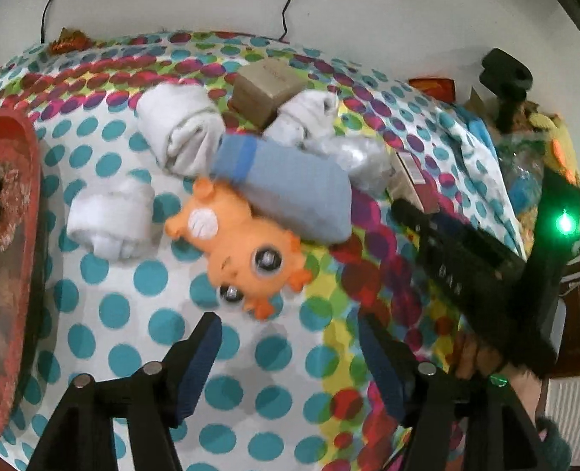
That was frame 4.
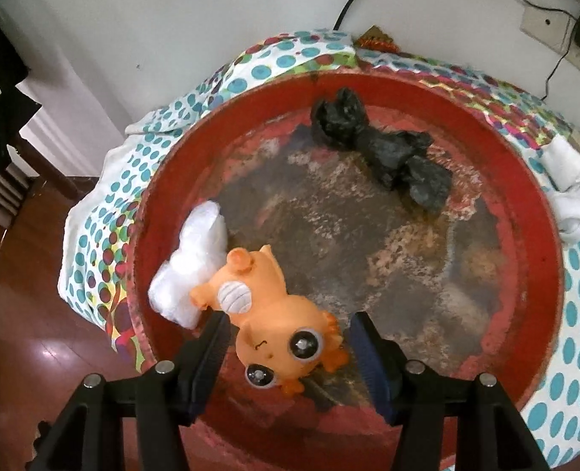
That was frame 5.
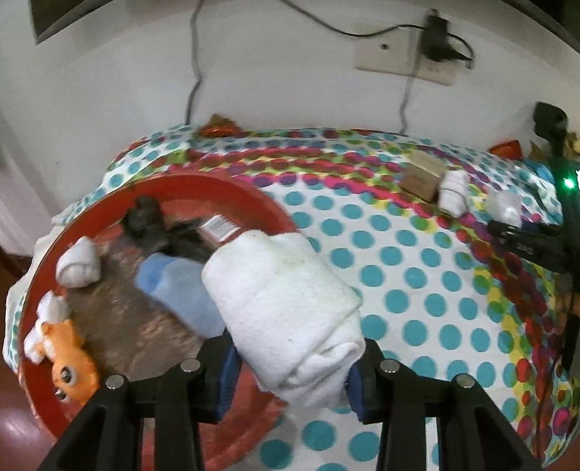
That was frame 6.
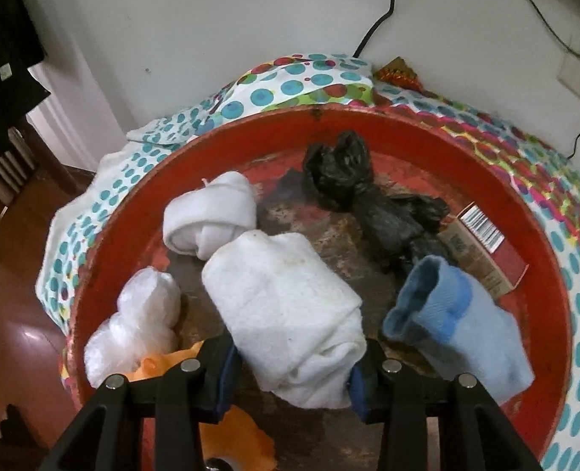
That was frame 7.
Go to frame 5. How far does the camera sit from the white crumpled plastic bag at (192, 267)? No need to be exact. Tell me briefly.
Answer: I'd estimate 145 mm.
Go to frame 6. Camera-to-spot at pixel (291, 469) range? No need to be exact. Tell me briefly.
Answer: 127 mm, roughly.
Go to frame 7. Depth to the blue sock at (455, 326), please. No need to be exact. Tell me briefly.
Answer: 88 mm, roughly.
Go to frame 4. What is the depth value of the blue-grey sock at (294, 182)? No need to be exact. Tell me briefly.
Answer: It's about 143 mm away.
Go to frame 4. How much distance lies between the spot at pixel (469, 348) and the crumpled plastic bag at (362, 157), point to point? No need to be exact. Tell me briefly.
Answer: Just about 182 mm.
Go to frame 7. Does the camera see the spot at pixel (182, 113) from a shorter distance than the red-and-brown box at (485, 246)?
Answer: no
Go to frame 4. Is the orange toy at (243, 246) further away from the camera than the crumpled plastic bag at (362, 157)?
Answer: no
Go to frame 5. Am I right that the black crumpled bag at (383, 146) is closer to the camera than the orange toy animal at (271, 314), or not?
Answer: no
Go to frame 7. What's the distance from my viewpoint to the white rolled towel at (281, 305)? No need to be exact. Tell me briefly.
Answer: Approximately 87 mm.
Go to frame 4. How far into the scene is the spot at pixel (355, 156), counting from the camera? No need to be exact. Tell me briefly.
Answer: Maybe 186 mm.
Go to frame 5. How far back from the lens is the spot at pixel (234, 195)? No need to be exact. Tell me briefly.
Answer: Roughly 210 mm.
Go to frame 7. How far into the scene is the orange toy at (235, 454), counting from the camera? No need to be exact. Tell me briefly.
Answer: Depth: 75 mm.
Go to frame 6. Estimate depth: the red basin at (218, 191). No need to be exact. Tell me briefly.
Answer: About 289 mm from the camera.
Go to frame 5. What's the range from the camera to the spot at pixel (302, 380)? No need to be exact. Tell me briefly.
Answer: About 142 mm from the camera.
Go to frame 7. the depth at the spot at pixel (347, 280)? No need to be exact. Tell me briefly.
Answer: 157 mm, roughly.
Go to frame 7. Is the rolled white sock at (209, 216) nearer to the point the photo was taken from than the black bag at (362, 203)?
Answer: yes
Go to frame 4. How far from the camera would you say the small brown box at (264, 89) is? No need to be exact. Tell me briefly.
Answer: Approximately 182 mm.
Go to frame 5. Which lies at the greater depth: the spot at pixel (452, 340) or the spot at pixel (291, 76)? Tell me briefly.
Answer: The more distant is the spot at pixel (291, 76).
